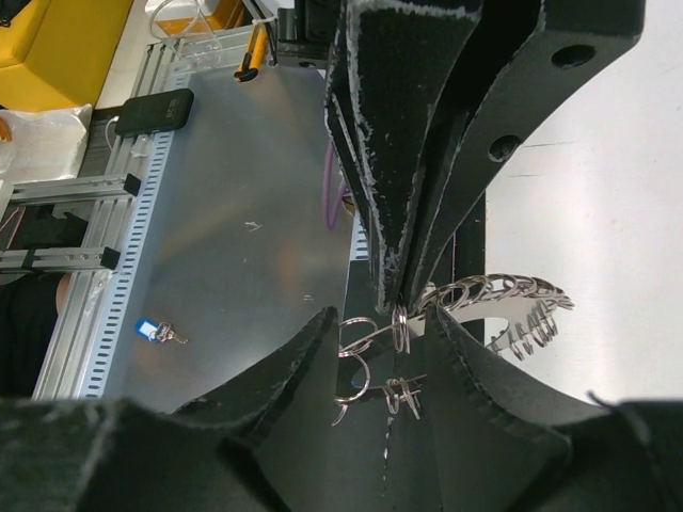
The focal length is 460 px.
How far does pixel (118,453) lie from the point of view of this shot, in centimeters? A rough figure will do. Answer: about 3 centimeters
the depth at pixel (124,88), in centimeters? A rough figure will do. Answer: about 220 centimeters
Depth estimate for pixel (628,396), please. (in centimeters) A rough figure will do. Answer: about 41 centimeters
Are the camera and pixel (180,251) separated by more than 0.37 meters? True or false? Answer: true
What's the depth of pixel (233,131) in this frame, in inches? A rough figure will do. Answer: about 29 inches
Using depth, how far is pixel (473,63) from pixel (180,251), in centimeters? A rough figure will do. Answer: about 64 centimeters
